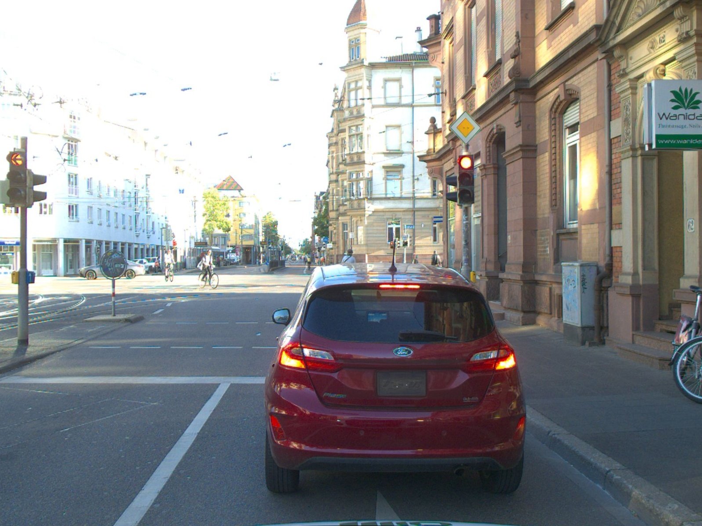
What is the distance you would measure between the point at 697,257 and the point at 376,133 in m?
55.3

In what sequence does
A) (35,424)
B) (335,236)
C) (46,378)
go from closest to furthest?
(35,424) → (46,378) → (335,236)

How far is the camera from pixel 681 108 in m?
7.57

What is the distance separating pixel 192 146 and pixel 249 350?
51.1 feet

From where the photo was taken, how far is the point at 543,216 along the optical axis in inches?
562

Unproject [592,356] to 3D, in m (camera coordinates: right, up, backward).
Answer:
(3.39, -1.25, -9.92)

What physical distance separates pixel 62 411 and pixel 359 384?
417cm

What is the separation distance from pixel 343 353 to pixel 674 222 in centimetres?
766

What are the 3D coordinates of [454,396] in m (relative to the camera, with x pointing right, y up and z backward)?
(0.61, -0.75, -4.18)

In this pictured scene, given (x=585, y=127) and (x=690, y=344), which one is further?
(x=585, y=127)

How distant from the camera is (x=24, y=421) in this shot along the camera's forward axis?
21.6 ft

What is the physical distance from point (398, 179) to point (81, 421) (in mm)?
57307

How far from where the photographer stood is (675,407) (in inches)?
267

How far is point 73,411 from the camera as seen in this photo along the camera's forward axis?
700cm

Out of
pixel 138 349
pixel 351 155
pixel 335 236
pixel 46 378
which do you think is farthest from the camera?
pixel 335 236

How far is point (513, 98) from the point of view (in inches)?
580

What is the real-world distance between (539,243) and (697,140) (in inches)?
277

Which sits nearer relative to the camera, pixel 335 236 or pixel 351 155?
pixel 351 155

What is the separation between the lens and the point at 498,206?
17327 mm

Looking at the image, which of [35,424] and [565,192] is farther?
[565,192]

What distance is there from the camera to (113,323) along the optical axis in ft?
52.5

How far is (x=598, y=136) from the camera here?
11516 millimetres

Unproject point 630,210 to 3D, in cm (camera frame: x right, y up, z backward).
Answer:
(408, 73, -1028)
